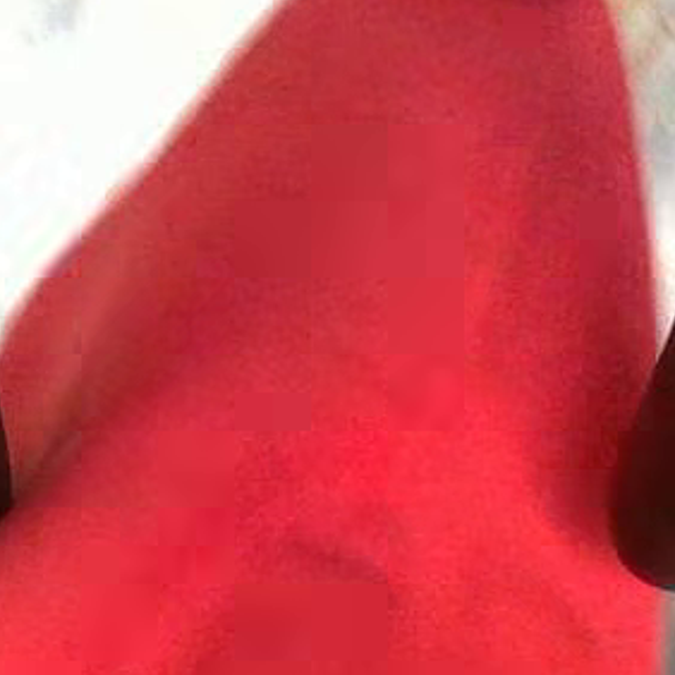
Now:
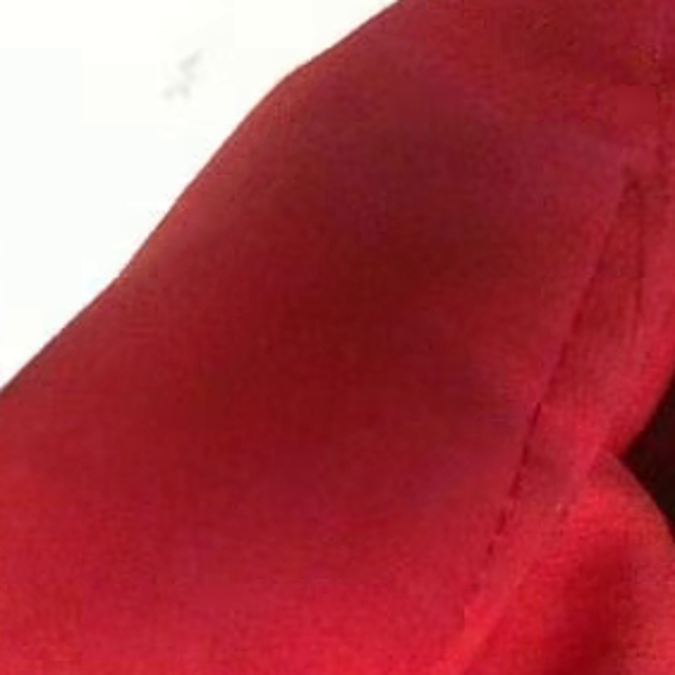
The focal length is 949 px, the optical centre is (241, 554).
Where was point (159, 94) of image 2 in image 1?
[41, 39]
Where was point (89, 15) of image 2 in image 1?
out of view
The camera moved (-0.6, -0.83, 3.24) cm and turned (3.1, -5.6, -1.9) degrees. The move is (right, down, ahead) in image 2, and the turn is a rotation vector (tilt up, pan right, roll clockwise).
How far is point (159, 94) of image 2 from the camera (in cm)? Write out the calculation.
Match in image 1: (41, 39)
Lens distortion: too large to triangulate
Estimated depth ≈ 64.4 cm
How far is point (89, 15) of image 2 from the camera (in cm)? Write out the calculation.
Match in image 1: out of view, so can't triangulate
Estimated depth ≈ 64.3 cm
